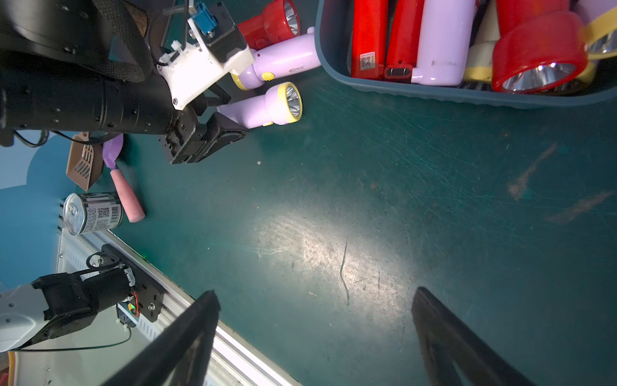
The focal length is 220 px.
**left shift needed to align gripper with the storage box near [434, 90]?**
no

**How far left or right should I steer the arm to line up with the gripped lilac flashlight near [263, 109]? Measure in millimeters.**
left: 57mm

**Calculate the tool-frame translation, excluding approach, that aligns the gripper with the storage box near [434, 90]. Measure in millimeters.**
right: 103mm, up: 74mm

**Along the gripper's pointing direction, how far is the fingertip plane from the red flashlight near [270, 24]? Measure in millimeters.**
around 254mm

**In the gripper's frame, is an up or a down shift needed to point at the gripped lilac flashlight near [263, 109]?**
up

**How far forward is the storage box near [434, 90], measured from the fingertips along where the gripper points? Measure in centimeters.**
around 13.0cm

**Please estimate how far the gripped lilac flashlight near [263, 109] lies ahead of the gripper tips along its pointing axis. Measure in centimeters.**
around 22.1cm

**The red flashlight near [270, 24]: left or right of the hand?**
left

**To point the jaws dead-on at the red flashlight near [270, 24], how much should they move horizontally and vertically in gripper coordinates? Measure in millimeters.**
left: 48mm, up: 135mm

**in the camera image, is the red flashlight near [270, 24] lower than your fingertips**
no

